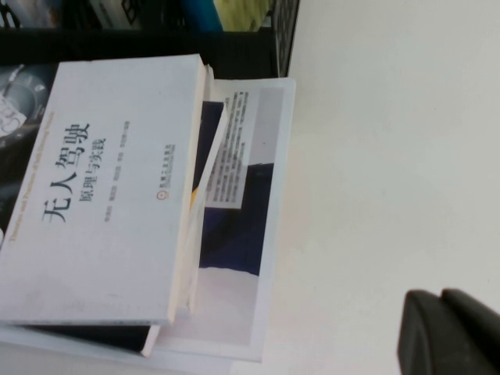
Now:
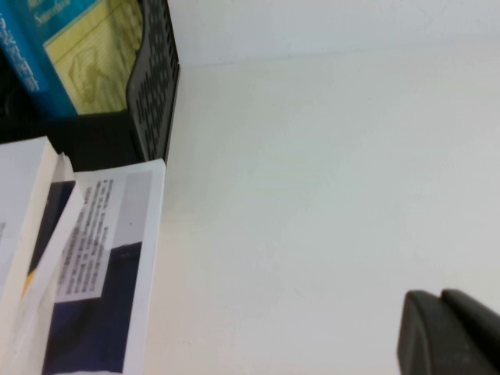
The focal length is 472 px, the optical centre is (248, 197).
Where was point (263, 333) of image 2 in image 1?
[364, 251]
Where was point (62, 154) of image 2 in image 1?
[208, 66]
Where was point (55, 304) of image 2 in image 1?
[205, 208]
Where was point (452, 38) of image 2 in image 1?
out of view
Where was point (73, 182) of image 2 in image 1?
[222, 104]
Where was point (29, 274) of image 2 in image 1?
[193, 191]
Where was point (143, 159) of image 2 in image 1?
[276, 75]
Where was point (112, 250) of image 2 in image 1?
[248, 167]
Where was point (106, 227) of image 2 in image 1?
[243, 143]
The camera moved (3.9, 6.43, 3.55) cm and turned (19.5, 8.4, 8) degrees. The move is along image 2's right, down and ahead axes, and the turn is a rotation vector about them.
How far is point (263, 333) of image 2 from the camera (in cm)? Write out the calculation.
In image 1: (364, 251)
Lens distortion: small
Corrected for the turn = (364, 251) rotated by (-19.5, -8.4, -8) degrees = (318, 409)
Disparity in y = 409 - 333 = 76 px
Pixels from centre = 409 - 197 = 212 px
Depth = (focal length · move down - pixels from centre · move ahead) / disparity = (472 · 6.43 - 212 · 3.55) / 76 = (3034.96 - 752.6) / 76 = 2282.36 / 76 = 30.0 cm
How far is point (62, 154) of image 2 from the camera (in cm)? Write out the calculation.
In image 1: (208, 66)
Lens distortion: small
Corrected for the turn = (208, 66) rotated by (-19.5, -8.4, -8) degrees = (132, 240)
Disparity in y = 240 - 154 = 86 px
Pixels from centre = 240 - 197 = 43 px
Depth = (focal length · move down - pixels from centre · move ahead) / disparity = (472 · 6.43 - 43 · 3.55) / 86 = (3034.96 - 152.65) / 86 = 2882.31 / 86 = 33.5 cm
